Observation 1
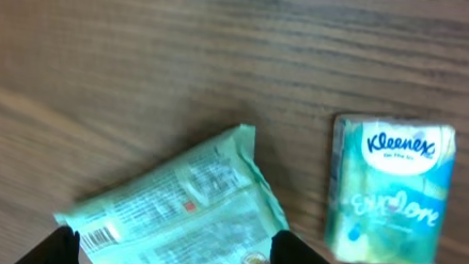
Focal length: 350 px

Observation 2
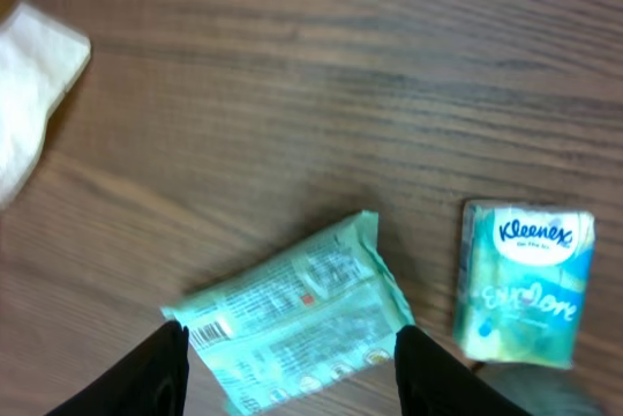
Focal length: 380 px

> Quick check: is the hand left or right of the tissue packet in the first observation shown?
left
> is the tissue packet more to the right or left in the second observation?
right
